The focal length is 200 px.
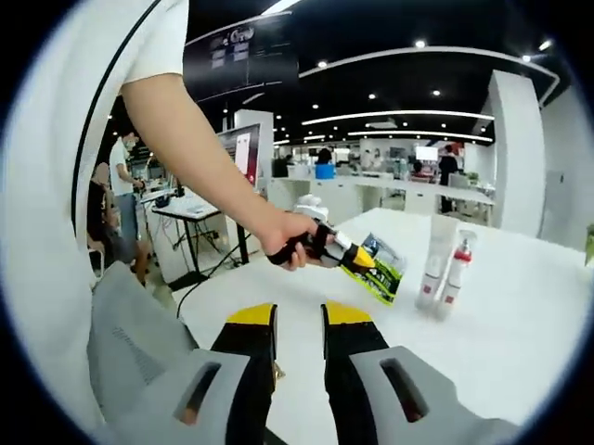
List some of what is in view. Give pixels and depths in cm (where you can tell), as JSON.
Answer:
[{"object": "monitor", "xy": [239, 153], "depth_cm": 63.8}, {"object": "white table", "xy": [520, 315]}, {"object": "tall white tube", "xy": [433, 264], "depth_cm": 29.3}, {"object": "white pillar", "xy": [515, 148]}, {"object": "red collar", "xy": [463, 254], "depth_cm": 25.1}, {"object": "flat green-and-white packet", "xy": [382, 275], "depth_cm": 33.8}]

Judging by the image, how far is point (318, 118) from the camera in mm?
4849

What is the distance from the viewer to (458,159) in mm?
3927

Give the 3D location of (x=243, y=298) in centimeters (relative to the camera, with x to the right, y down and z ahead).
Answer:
(-12.1, 17.5, 39.4)

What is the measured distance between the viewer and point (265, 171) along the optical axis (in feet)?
13.98

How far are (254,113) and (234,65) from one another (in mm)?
4502

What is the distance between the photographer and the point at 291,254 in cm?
32.9

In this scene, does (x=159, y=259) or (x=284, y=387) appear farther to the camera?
(x=159, y=259)

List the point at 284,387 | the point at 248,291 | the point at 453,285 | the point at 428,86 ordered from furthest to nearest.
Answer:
the point at 428,86 → the point at 248,291 → the point at 453,285 → the point at 284,387

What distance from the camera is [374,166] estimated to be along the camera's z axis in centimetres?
513.4

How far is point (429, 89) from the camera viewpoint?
262.7cm

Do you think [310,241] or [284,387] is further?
[310,241]

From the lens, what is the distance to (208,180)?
24.1 centimetres

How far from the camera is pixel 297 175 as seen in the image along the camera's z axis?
11.890 feet

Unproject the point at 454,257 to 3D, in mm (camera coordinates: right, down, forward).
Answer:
(279, 68, 267)

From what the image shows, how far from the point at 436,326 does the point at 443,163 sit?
424.4 cm

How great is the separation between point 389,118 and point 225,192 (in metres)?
5.91

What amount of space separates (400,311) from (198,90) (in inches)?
35.44
